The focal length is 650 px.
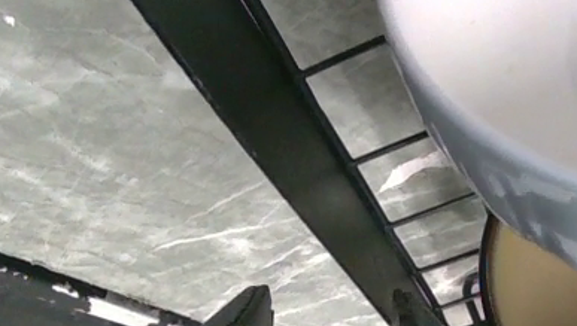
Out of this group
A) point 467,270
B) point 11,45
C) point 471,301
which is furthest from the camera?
point 471,301

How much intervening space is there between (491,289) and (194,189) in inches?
3.88

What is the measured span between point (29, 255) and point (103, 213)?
0.03 metres

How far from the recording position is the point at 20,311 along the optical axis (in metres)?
0.25

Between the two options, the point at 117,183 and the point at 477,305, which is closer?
the point at 117,183

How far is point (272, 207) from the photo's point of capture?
22.6 centimetres

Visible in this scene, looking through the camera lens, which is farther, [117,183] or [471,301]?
[471,301]

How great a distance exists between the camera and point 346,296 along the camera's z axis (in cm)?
28.1

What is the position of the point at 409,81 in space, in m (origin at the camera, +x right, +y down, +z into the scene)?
(0.017, -0.011, 0.089)

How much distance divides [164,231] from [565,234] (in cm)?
16.9

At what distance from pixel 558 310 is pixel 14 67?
16.2 centimetres

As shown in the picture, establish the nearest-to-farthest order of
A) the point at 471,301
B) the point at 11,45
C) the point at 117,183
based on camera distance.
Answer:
the point at 11,45 < the point at 117,183 < the point at 471,301

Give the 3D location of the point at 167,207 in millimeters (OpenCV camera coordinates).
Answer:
(-39, 15, 217)

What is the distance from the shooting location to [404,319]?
11.8 centimetres

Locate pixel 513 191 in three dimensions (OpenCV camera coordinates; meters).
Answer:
(0.028, 0.004, 0.079)

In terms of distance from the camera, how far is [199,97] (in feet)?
0.61

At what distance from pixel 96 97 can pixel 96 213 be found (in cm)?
4.9

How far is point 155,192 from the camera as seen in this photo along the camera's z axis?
211 millimetres

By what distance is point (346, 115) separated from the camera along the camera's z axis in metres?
0.20

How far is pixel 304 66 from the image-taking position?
0.18 metres

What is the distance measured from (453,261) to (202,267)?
0.11 m

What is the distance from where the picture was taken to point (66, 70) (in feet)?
0.56
